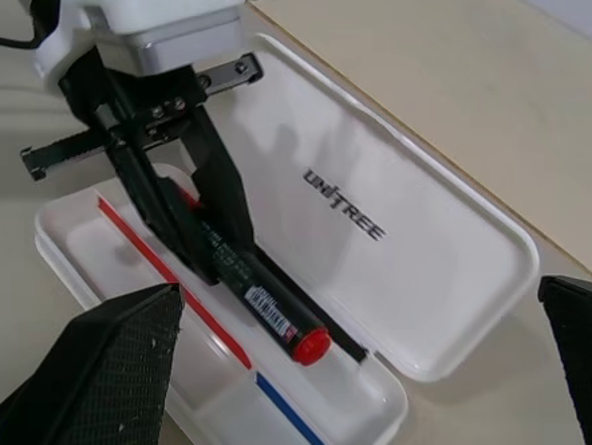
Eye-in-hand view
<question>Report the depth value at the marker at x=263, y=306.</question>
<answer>222 millimetres</answer>
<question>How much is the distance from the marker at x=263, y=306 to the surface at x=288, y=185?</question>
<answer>100 millimetres</answer>
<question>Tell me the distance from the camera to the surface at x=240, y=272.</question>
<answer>229 millimetres</answer>
